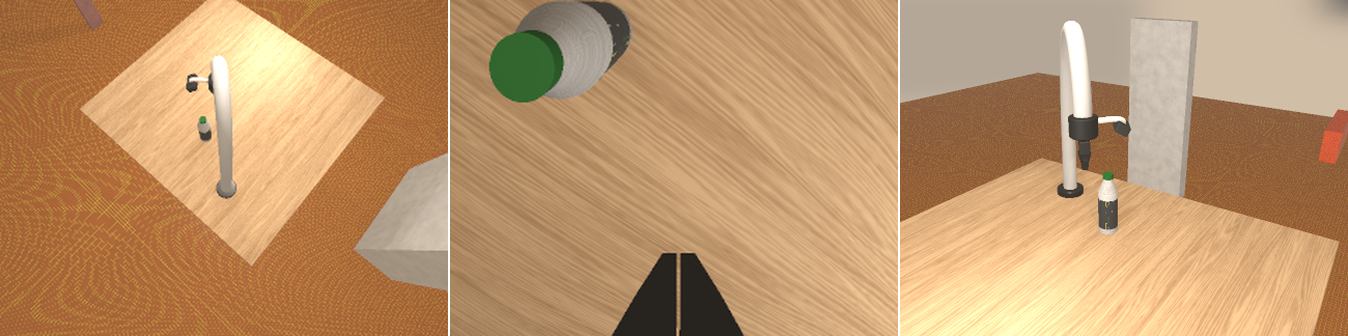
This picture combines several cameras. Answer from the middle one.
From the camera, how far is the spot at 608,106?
32.5 centimeters, roughly.
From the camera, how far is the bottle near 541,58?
13.6 centimeters, roughly.
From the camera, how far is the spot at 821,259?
40.5 centimeters, roughly.
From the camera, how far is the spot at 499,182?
35.9 centimeters, roughly.
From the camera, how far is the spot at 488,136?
33.6 centimeters, roughly.
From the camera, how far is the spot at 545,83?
14.1 centimeters, roughly.
